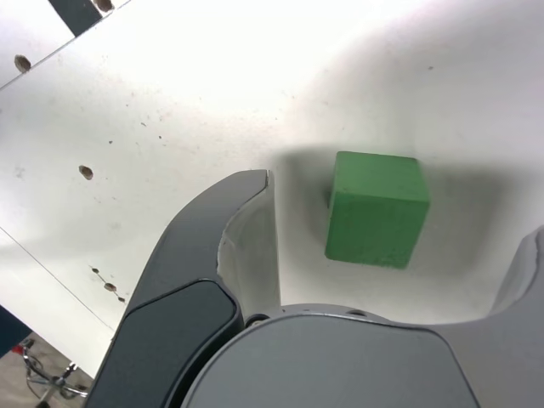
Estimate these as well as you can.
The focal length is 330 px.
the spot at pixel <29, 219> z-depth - 9.9 inches
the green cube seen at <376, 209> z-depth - 5.2 inches
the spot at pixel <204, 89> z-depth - 6.5 inches
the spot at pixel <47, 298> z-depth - 12.5 inches
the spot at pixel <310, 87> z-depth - 6.1 inches
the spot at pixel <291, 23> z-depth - 5.5 inches
